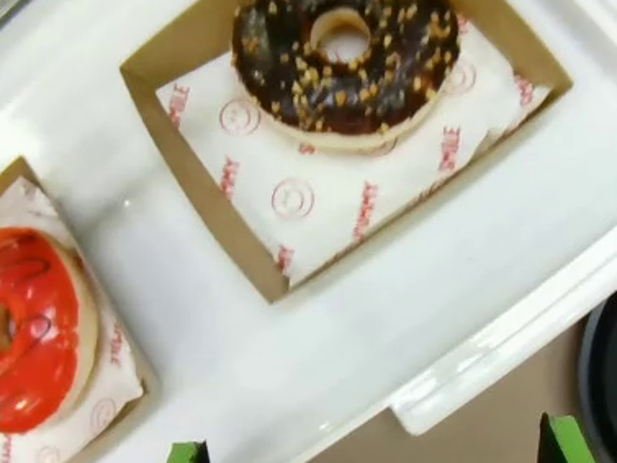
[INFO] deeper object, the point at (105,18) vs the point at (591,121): the point at (105,18)
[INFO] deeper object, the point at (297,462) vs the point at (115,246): the point at (115,246)
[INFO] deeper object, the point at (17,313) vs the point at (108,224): the point at (108,224)
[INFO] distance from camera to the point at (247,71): 234 millimetres
